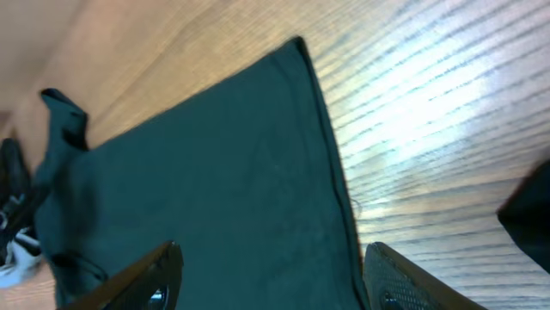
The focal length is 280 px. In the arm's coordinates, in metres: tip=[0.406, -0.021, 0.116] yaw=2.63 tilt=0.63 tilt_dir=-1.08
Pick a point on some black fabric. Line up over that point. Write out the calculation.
Black fabric: at (524, 214)
Spot straight below the gripper: (364, 188)
Gap right in the picture: about 0.087 m
Gap up in the picture: about -0.003 m
Picture right, in the arm's axes = (cos(yaw), sin(yaw)) = (cos(2.63), sin(2.63)) = (-0.872, 0.490)
Picture up, in the arm's axes = (-sin(yaw), cos(yaw)) = (-0.490, -0.872)
Move = gap right * picture right + gap up * picture up = 0.087 * (-0.872, 0.490) + (-0.003) * (-0.490, -0.872) = (-0.074, 0.045) m
New position = tip + move = (0.406, -0.021) + (-0.074, 0.045) = (0.332, 0.024) m
Length of the move = sqrt((-0.074)^2 + 0.045^2) = 0.087 m
Lined up already (within 0.02 m)? 0.087 >= 0.02, so no
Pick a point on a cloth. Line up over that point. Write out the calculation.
Cloth: at (218, 180)
Spot straight below the gripper: (364, 188)
Gap right in the picture: about -0.141 m
Gap up in the picture: about -0.010 m, after correcting for the viewing angle (in raw pixels, the point is above the landing spot)
Picture right, in the arm's axes = (cos(yaw), sin(yaw)) = (cos(2.63), sin(2.63)) = (-0.872, 0.490)
Picture up, in the arm's axes = (-sin(yaw), cos(yaw)) = (-0.490, -0.872)
Move = gap right * picture right + gap up * picture up = -0.141 * (-0.872, 0.490) + (-0.010) * (-0.490, -0.872) = (0.128, -0.060) m
New position = tip + move = (0.406, -0.021) + (0.128, -0.060) = (0.534, -0.081) m
Length of the move = sqrt(0.128^2 + (-0.060)^2) = 0.141 m
Lined up already (within 0.02 m)? 0.141 >= 0.02, so no
